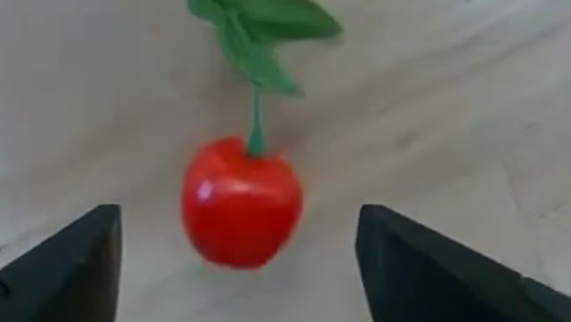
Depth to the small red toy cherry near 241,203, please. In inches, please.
4.3 inches.
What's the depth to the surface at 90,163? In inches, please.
4.7 inches.
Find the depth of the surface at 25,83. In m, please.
0.112 metres.
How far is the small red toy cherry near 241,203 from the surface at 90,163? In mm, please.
36 millimetres.
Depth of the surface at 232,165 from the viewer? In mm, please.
111 millimetres.
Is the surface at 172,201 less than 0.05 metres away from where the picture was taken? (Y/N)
N.
